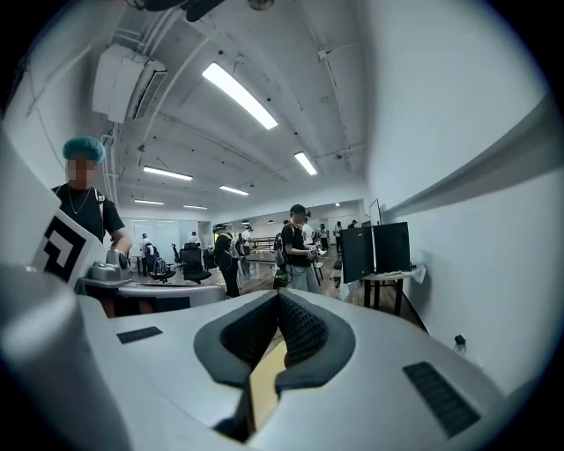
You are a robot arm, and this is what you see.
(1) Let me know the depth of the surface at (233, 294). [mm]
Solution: 2357 millimeters.
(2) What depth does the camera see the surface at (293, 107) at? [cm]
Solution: 189.2 centimeters.
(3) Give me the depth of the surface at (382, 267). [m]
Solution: 1.089 meters.
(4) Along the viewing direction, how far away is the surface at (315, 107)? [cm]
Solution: 188.9 centimeters.
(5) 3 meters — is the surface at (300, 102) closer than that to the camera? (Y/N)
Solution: Y.
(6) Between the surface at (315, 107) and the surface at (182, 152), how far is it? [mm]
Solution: 3445 millimeters.
